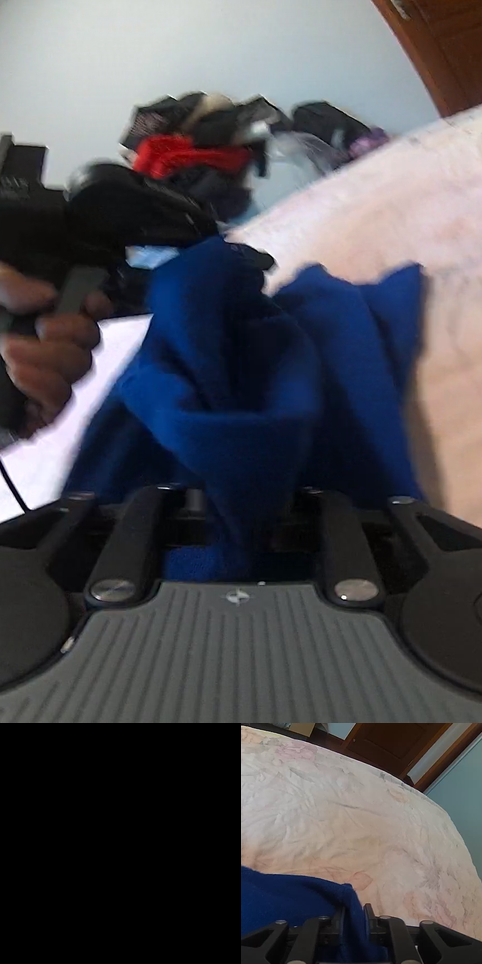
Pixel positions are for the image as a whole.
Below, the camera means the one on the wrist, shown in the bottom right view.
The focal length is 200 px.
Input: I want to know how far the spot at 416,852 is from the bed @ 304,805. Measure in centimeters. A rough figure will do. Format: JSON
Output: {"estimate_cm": 22}
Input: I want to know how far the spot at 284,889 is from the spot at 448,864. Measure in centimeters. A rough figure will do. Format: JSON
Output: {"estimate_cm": 37}
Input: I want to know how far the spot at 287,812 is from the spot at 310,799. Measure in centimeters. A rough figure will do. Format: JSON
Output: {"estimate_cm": 5}
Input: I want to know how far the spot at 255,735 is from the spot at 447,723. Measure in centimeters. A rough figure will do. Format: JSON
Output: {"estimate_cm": 230}
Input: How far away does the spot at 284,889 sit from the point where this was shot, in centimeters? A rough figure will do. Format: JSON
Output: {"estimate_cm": 15}
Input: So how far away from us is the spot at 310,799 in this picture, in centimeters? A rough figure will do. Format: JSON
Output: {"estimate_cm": 28}
